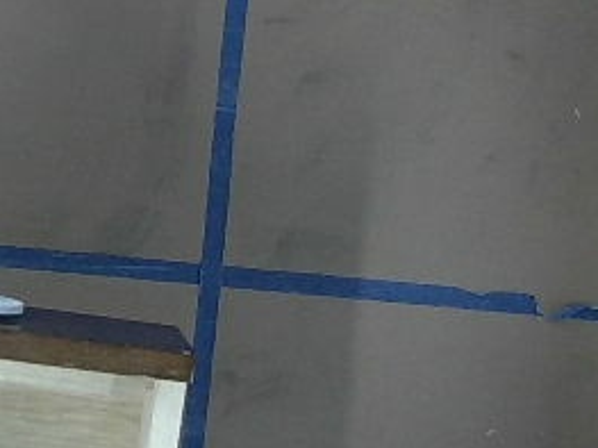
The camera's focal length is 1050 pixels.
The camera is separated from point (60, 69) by 18.5 in.
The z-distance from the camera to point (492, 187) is 20.1 in.
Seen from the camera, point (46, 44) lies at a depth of 18.4 in.
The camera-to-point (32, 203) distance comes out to 18.8 in.
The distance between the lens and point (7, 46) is 18.3 in.
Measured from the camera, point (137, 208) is 19.1 in away.
